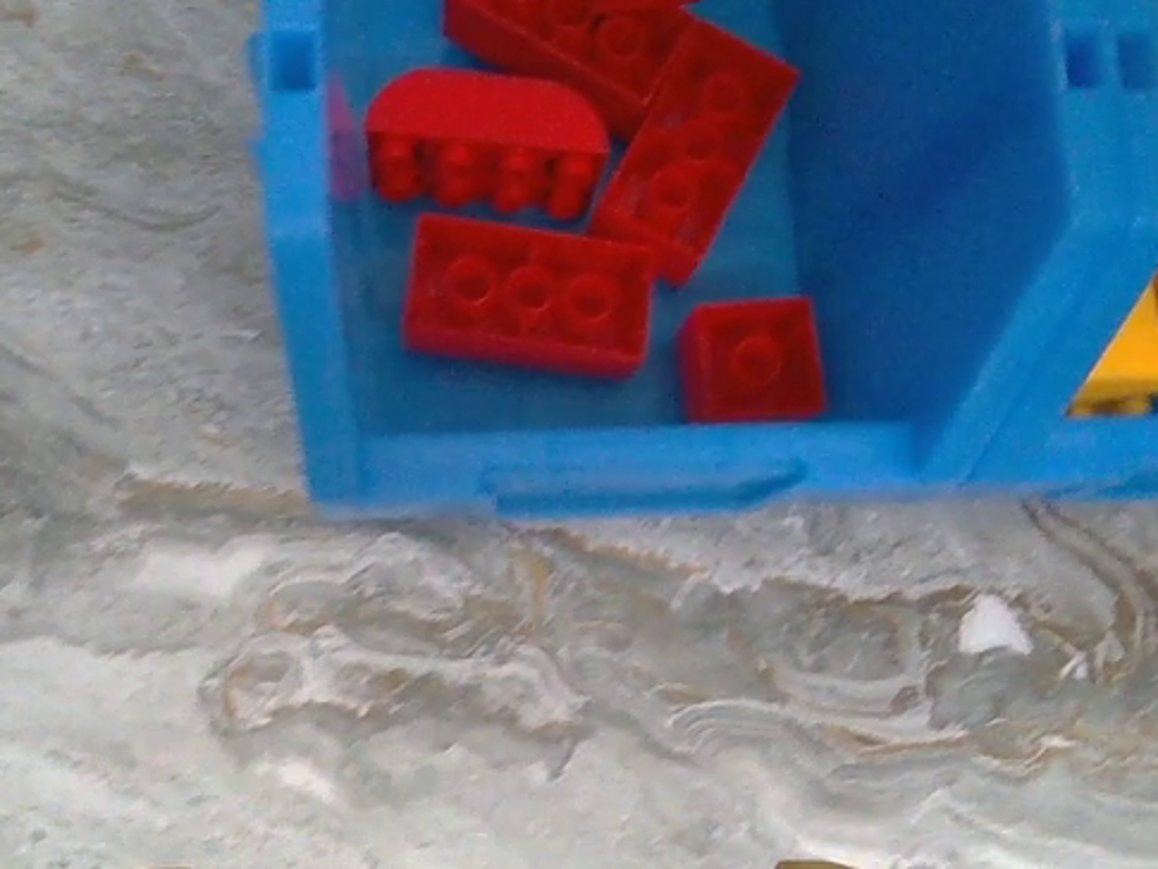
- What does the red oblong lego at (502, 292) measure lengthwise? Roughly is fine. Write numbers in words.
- Six centimetres
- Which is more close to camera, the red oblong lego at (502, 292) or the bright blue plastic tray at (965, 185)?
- The bright blue plastic tray
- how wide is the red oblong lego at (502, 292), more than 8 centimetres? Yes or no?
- No
